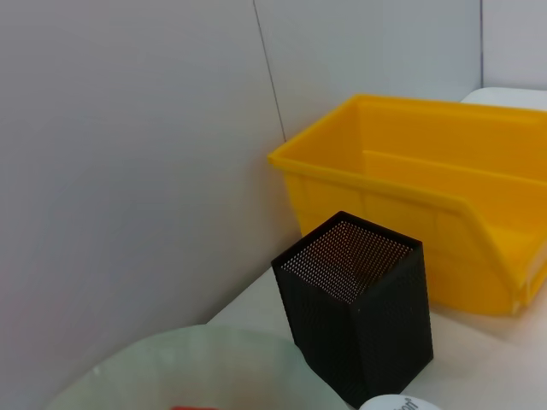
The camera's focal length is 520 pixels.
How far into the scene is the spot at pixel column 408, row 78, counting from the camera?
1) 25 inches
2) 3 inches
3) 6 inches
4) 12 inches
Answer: 1)
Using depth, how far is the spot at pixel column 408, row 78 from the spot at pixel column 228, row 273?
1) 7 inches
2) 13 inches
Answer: 2)
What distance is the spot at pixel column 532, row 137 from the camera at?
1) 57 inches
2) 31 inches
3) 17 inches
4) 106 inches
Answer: 3)
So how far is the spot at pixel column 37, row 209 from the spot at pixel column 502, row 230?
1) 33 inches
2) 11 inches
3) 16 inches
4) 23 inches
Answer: 3)
